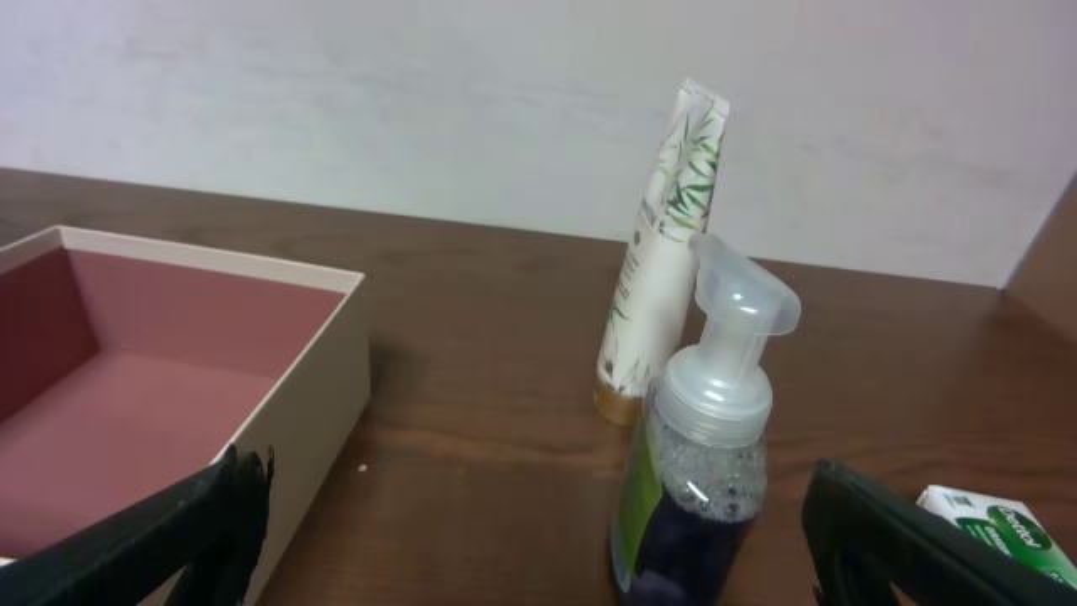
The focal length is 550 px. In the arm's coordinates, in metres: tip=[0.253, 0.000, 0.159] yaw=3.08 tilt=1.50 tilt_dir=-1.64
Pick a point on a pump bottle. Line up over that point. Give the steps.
Pump bottle: pixel (705, 455)
Going straight down, the gripper lands: below the picture
Offset right in the picture ≈ 0.064 m
Offset up in the picture ≈ 0.075 m
Picture right, in the arm's axes = (cos(yaw), sin(yaw)) = (cos(3.08), sin(3.08)) = (-0.998, 0.062)
Picture up, in the arm's axes = (-sin(yaw), cos(yaw)) = (-0.062, -0.998)
Move = offset right · picture right + offset up · picture up = 0.064 · (-0.998, 0.062) + 0.075 · (-0.062, -0.998) = (-0.069, -0.071) m
Goal = tip + move = (0.253, 0.000) + (-0.069, -0.071) = (0.184, -0.071) m
Distance to move = √((-0.069)² + (-0.071)²) = 0.099 m
Already lined up (within 0.02 m)? 0.099 ≥ 0.02, so no
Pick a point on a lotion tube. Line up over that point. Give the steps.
Lotion tube: pixel (665, 253)
Going straight down, the gripper lands: below the picture
Offset right in the picture ≈ 0.072 m
Offset up in the picture ≈ 0.204 m
Picture right, in the arm's axes = (cos(yaw), sin(yaw)) = (cos(3.08), sin(3.08)) = (-0.998, 0.062)
Picture up, in the arm's axes = (-sin(yaw), cos(yaw)) = (-0.062, -0.998)
Move = offset right · picture right + offset up · picture up = 0.072 · (-0.998, 0.062) + 0.204 · (-0.062, -0.998) = (-0.085, -0.199) m
Goal = tip + move = (0.253, 0.000) + (-0.085, -0.199) = (0.168, -0.199) m
Distance to move = √((-0.085)² + (-0.199)²) = 0.216 m
Already lined up (within 0.02 m)? 0.216 ≥ 0.02, so no
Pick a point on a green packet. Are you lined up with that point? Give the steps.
Green packet: pixel (993, 522)
Going straight down, the gripper lands: below the picture
Offset right in the picture ≈ 0.249 m
Offset up in the picture ≈ 0.128 m
Picture right, in the arm's axes = (cos(yaw), sin(yaw)) = (cos(3.08), sin(3.08)) = (-0.998, 0.062)
Picture up, in the arm's axes = (-sin(yaw), cos(yaw)) = (-0.062, -0.998)
Move = offset right · picture right + offset up · picture up = 0.249 · (-0.998, 0.062) + 0.128 · (-0.062, -0.998) = (-0.256, -0.112) m
Goal = tip + move = (0.253, 0.000) + (-0.256, -0.112) = (-0.003, -0.112) m
Distance to move = √((-0.256)² + (-0.112)²) = 0.279 m
Lined up (within 0.02 m)? 0.279 ≥ 0.02, so no
